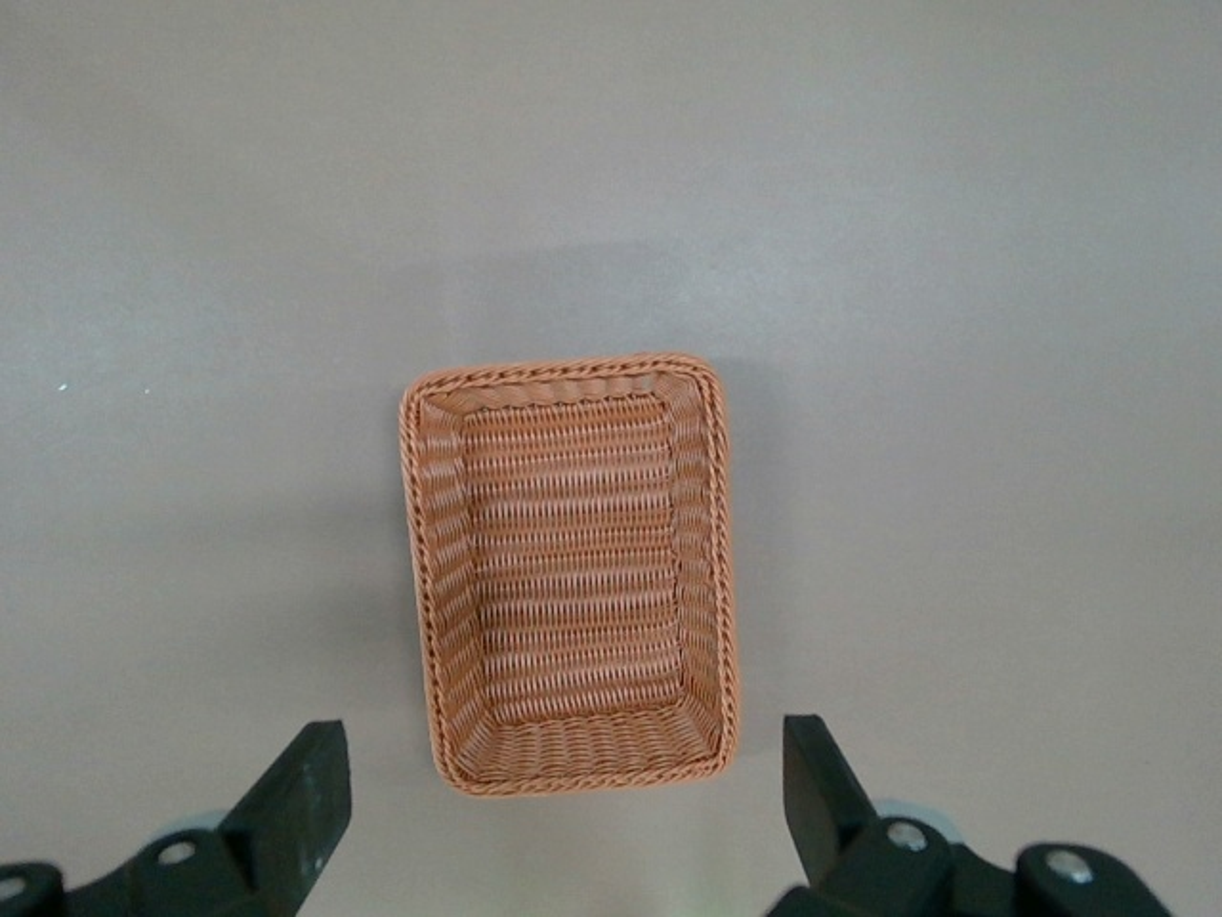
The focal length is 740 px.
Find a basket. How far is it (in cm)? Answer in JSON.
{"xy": [566, 482], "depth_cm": 61.1}
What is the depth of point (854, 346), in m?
0.606
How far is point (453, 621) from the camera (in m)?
0.597
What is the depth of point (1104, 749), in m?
0.648
